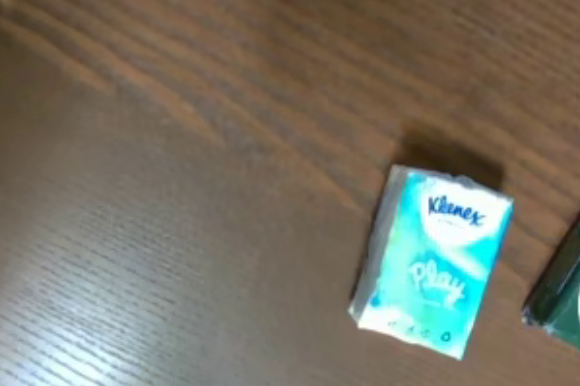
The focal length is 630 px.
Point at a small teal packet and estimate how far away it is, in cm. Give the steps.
Position in the image: (443, 216)
Edges: (403, 339), (456, 176)
Span in pixels = √((456 - 403)² + (339 - 176)²) = 171 px
Real span ≈ 7.5 cm
Depth = focal length × real span / span in pixels = 630 × 7.5 / 171 = 27.6 cm
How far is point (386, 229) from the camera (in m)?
0.281
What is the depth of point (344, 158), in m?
0.303
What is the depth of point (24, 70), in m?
0.306
